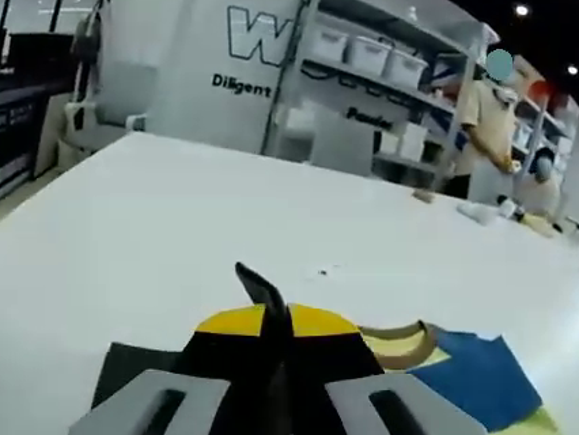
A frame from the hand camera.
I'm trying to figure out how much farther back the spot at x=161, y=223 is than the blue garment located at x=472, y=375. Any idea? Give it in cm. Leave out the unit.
15.4
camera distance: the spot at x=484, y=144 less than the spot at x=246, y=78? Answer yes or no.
Yes.
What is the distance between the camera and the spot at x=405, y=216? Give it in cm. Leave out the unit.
72.9
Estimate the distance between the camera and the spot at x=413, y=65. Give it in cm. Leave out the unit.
181.8
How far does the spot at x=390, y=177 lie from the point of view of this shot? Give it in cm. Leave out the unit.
280.1
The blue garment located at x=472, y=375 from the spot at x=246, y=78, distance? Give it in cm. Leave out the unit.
248.1
